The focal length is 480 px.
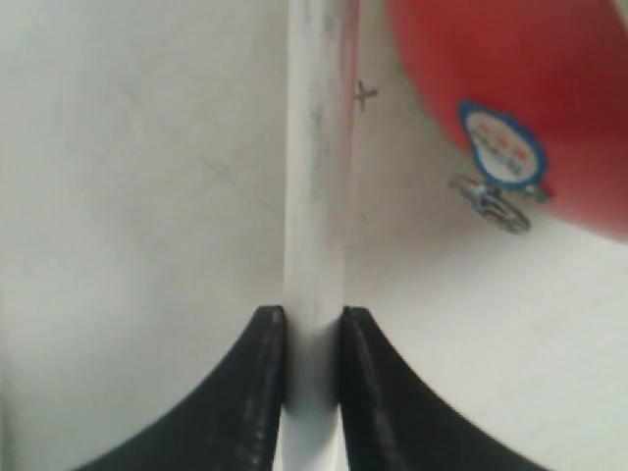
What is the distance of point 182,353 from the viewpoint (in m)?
0.155

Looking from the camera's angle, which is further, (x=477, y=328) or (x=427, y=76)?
(x=477, y=328)

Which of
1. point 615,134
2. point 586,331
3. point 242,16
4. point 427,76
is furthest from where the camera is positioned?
point 586,331

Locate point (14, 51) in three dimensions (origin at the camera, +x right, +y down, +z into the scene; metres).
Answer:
(-0.085, -0.046, 0.139)

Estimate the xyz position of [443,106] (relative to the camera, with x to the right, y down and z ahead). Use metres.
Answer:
(0.028, -0.023, 0.103)

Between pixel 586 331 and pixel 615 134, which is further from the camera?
pixel 586 331

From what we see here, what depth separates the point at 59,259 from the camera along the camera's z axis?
5.85 inches

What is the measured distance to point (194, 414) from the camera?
7.2 centimetres

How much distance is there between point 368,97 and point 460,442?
0.105m

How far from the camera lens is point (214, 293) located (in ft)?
0.502

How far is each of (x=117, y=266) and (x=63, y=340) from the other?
0.029m

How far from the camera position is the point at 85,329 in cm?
15.2

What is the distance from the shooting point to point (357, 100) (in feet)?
0.483

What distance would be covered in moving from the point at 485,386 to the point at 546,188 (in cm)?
9.8

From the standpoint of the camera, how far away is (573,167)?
78mm

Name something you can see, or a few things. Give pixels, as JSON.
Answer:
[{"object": "small metal ring", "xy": [490, 201]}]

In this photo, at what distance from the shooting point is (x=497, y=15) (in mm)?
71

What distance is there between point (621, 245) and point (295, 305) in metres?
0.117
